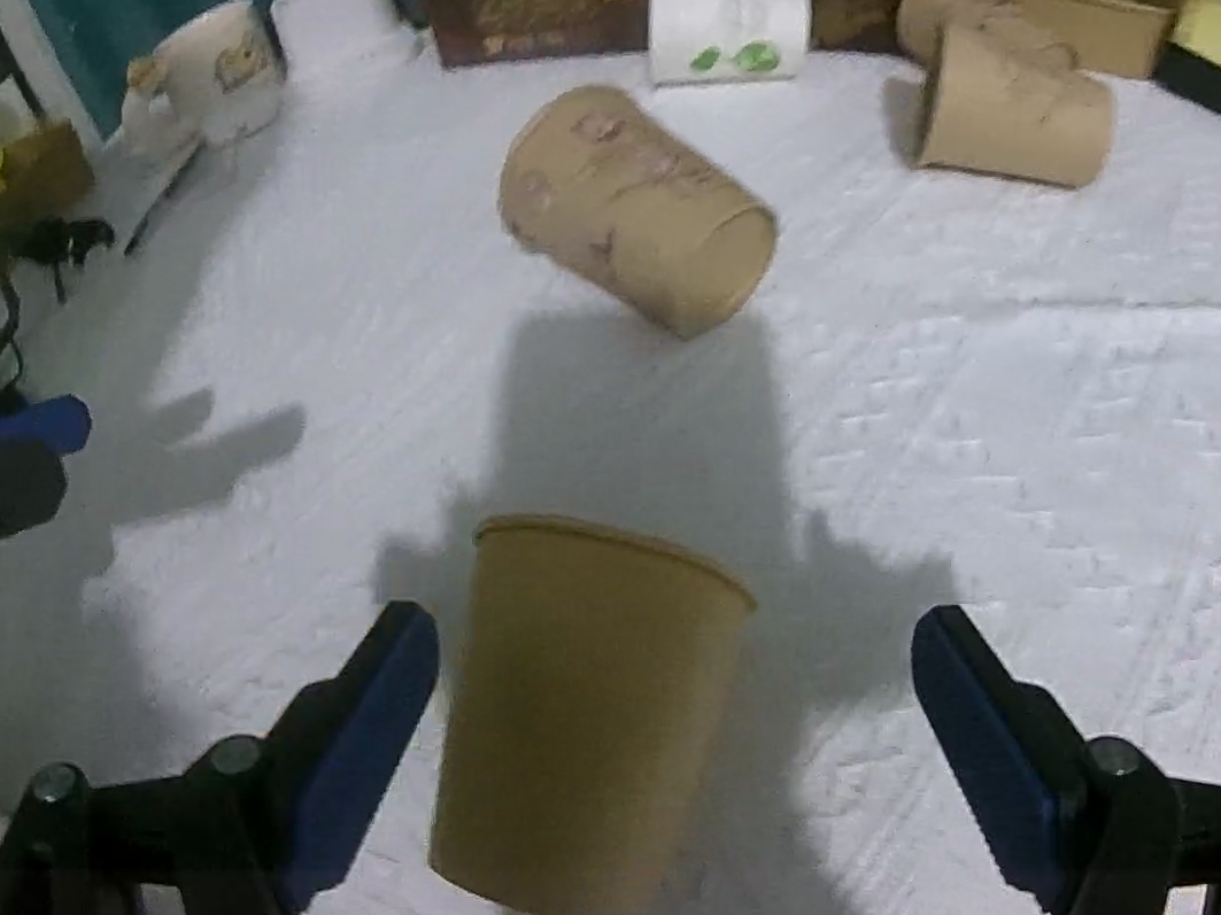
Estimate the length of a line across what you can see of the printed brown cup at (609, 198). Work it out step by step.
Real span ~ 10.3 cm
Opposite edges: (522, 129), (744, 304)
Apparent span = sqrt((744 - 522)**2 + (304 - 129)**2) = 283 px
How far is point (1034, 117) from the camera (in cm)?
24.7
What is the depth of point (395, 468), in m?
0.235
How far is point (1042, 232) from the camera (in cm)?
26.6
